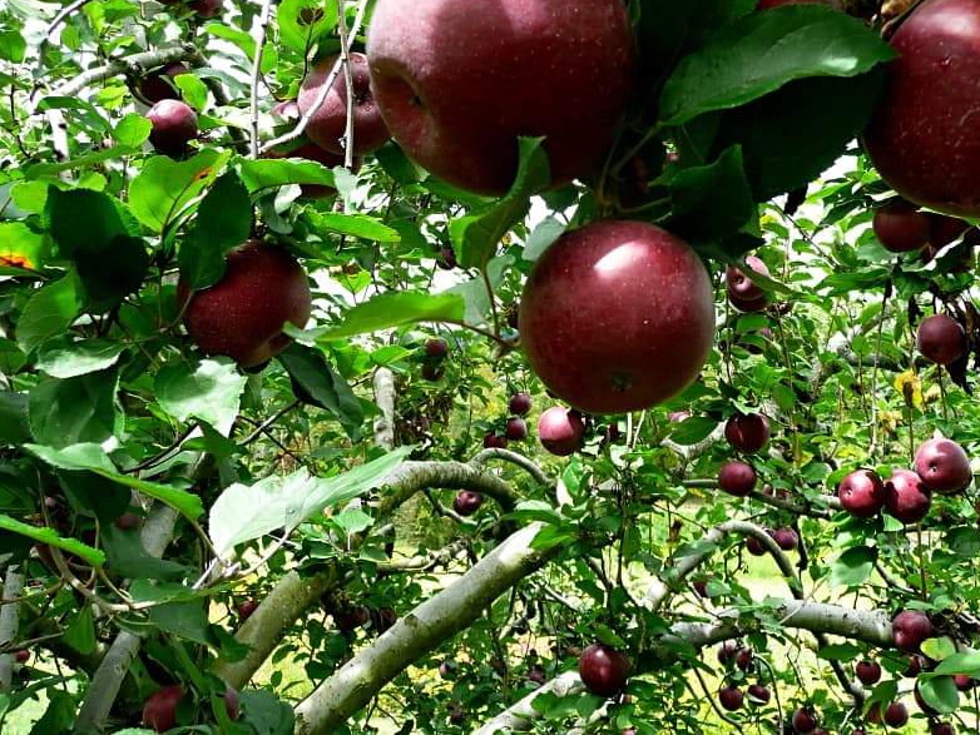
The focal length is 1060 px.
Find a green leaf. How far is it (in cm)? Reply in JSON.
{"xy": [768, 58], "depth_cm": 30.4}
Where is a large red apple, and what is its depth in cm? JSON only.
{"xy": [500, 51], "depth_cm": 31.4}
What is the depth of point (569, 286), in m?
0.328
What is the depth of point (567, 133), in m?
0.320
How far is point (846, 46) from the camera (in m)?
0.294
